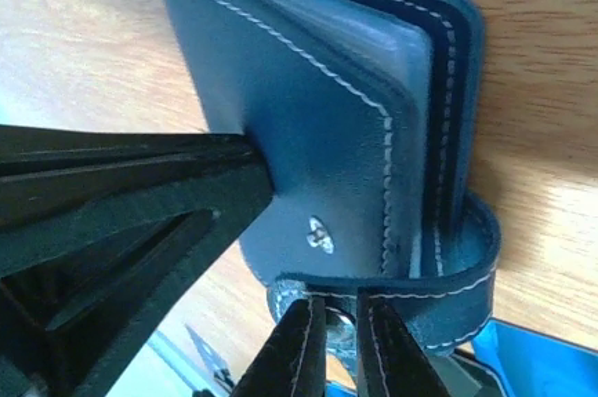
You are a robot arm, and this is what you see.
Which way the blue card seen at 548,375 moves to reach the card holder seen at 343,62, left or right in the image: left.
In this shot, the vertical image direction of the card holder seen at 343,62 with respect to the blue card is up.
